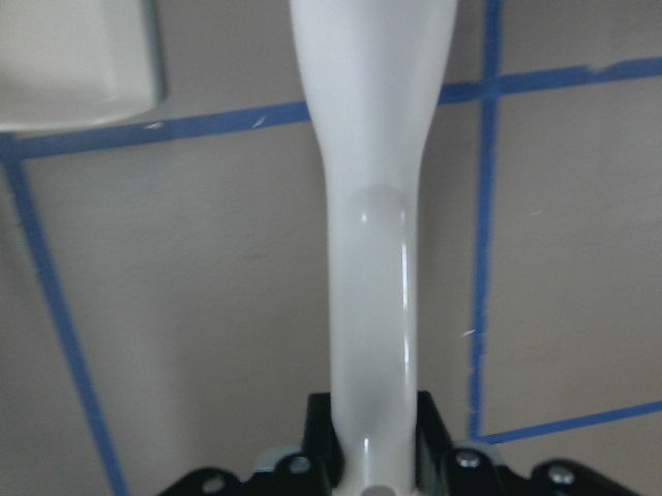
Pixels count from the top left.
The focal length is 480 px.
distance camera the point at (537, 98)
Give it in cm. 25.2 cm
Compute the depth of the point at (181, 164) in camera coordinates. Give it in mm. 241 mm
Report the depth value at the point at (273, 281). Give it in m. 0.271 m
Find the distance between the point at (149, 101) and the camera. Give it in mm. 228 mm
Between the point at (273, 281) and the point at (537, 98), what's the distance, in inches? 6.8 in
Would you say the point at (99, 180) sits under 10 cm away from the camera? no
